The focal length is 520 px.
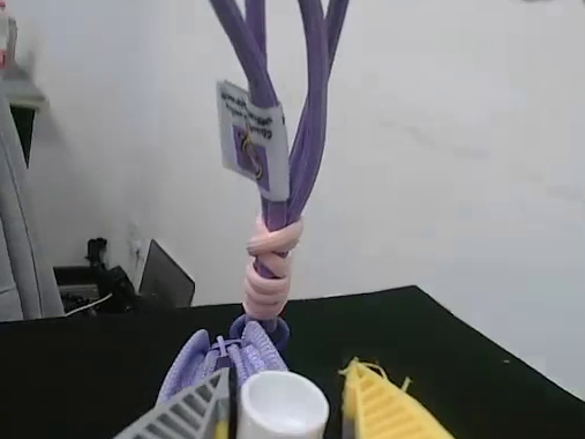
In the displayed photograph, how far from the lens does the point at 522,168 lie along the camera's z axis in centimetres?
66.9

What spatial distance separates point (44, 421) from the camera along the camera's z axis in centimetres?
32.7

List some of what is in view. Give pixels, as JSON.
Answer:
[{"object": "strap", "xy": [316, 76]}, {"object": "pink knot", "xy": [274, 267]}, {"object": "glue stick", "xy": [278, 424]}]

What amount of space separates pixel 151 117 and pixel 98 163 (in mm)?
455

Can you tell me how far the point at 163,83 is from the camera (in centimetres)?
146.9

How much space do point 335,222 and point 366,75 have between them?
0.262 metres

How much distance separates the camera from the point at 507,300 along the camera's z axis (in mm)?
659

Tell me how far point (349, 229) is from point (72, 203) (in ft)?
4.428

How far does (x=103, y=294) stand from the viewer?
158.9 centimetres

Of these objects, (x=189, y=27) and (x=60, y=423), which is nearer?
(x=60, y=423)

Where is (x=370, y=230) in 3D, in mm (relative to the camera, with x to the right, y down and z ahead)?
(133, 19, 892)

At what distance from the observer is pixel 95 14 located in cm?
166.0

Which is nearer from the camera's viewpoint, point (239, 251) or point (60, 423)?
point (60, 423)

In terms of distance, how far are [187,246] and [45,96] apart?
77.3cm

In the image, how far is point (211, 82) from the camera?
128.1 centimetres

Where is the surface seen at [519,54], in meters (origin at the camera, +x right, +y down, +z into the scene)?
(0.292, -0.211, 0.693)

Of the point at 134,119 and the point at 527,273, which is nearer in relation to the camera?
the point at 527,273

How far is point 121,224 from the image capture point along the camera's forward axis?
1776mm
